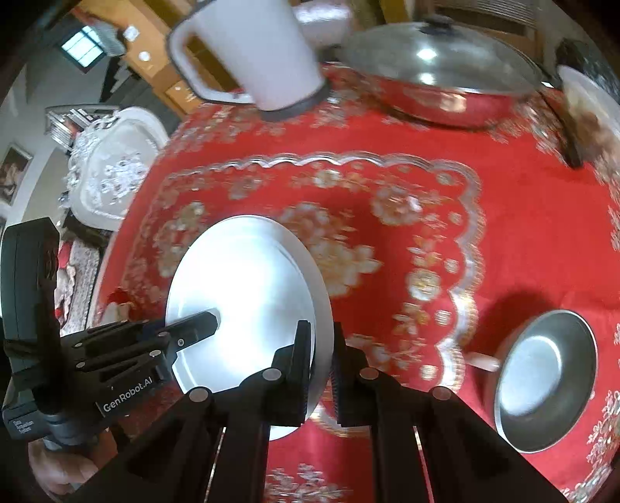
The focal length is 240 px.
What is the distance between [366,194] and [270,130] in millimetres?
216

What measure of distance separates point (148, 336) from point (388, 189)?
0.25 m

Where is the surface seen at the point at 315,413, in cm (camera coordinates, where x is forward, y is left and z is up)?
(17.8, 0.1, -12.7)

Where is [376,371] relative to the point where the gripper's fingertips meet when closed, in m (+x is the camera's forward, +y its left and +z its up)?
(-0.050, -0.021, -0.002)

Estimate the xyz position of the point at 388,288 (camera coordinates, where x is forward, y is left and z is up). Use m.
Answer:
(0.192, -0.060, -0.018)

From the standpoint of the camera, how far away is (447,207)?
0.19 metres

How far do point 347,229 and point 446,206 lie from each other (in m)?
0.10

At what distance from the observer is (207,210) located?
31.6cm

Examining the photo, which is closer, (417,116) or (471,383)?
(471,383)

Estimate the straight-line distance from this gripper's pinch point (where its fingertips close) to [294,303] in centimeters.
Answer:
2.4

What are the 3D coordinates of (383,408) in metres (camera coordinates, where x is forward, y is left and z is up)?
(0.061, -0.020, -0.043)

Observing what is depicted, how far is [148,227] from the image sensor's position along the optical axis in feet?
1.27

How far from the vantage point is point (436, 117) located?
0.649 feet

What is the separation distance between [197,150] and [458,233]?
485 millimetres

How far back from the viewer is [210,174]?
35.0 centimetres

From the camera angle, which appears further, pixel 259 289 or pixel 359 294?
pixel 359 294

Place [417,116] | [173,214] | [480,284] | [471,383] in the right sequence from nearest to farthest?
[471,383], [480,284], [417,116], [173,214]

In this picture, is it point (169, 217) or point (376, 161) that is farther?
point (169, 217)

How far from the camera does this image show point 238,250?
14.9 centimetres

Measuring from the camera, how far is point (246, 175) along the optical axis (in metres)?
0.31

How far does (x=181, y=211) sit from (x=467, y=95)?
0.42 m

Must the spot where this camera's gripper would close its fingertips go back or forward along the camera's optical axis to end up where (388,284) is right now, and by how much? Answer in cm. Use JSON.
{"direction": "forward", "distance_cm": 6.5}

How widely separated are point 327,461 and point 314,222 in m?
0.23

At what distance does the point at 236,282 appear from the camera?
0.535 feet

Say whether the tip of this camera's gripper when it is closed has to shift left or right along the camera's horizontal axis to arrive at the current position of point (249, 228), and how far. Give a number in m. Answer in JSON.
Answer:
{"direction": "left", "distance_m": 0.040}

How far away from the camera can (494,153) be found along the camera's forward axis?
0.19 meters

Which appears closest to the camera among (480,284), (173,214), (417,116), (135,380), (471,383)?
(135,380)
